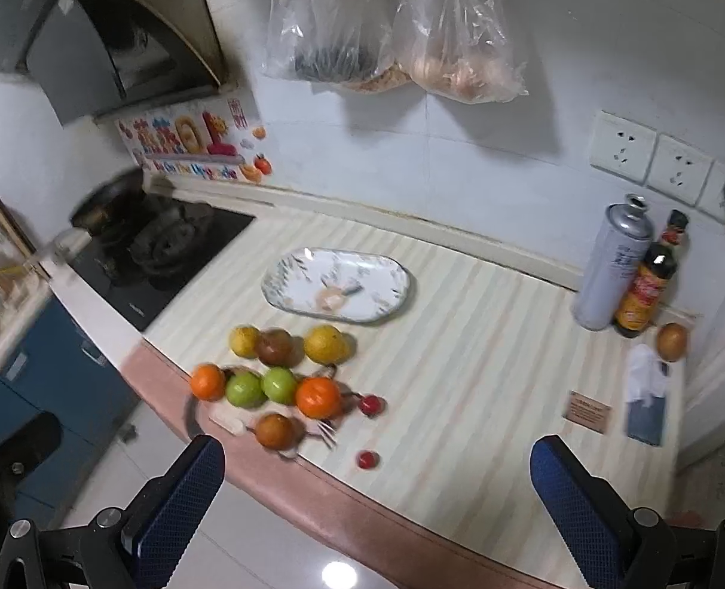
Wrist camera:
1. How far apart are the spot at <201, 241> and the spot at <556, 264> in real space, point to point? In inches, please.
around 31.7 in
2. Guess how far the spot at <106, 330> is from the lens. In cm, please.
around 73.8 cm
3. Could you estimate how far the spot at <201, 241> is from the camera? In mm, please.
around 872 mm
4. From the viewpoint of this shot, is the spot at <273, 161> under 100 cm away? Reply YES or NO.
YES
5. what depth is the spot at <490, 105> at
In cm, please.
around 47.7 cm
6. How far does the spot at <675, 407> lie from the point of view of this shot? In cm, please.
around 42.1 cm
